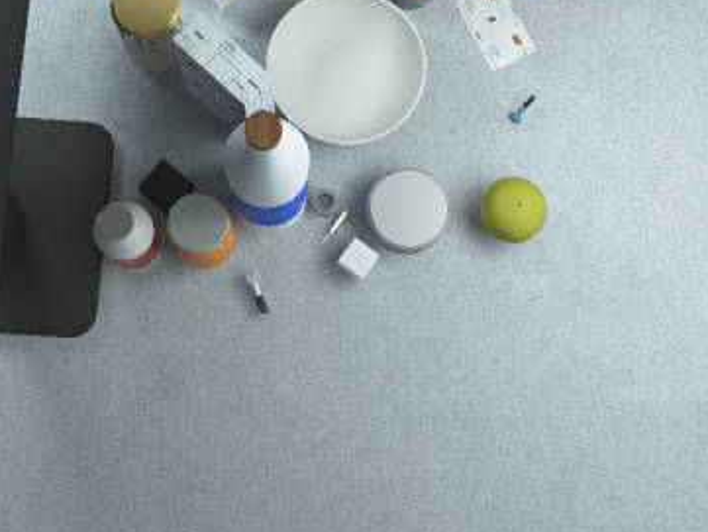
What's the distance from my viewpoint to the block at [357, 260]? -> 4.1 feet.
What's the distance from my viewpoint to the bottle at [128, 236]? -> 3.7 feet.
What's the distance from my viewpoint to the spot at [14, 305]? -> 4.1 feet.
What's the distance from my viewpoint to the can at [406, 211]? -> 4.1 feet.
